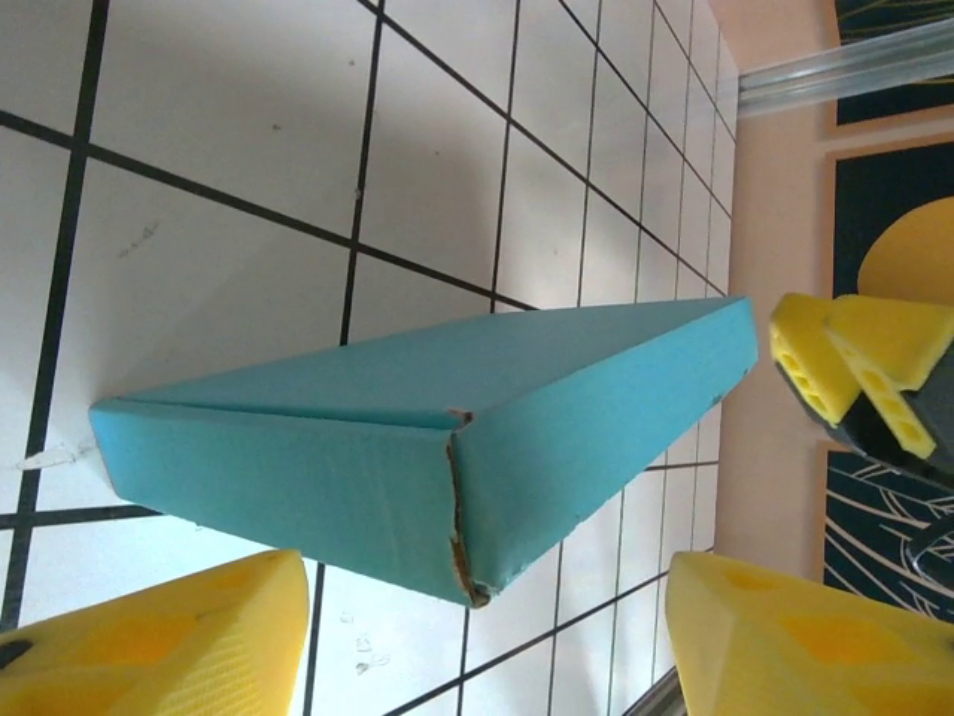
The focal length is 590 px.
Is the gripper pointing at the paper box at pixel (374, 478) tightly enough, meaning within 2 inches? Yep
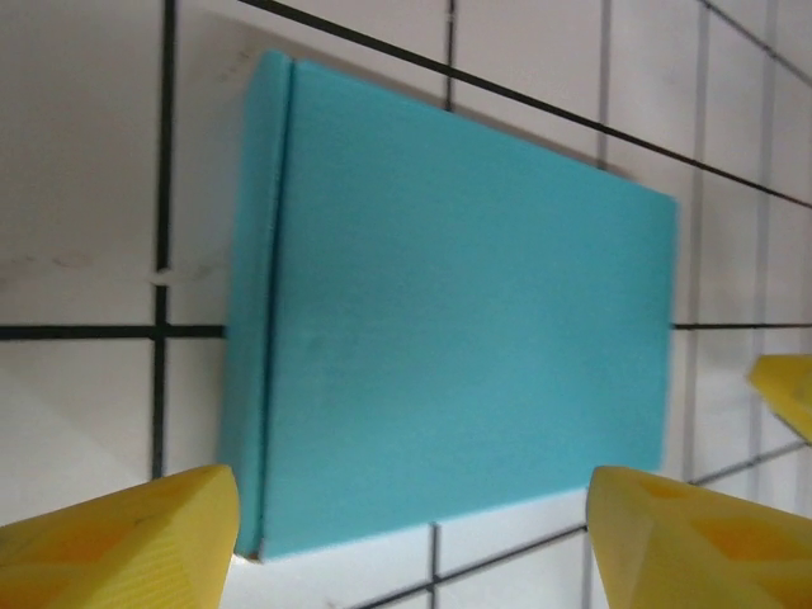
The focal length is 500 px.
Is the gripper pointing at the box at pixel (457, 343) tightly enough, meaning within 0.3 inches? Nope
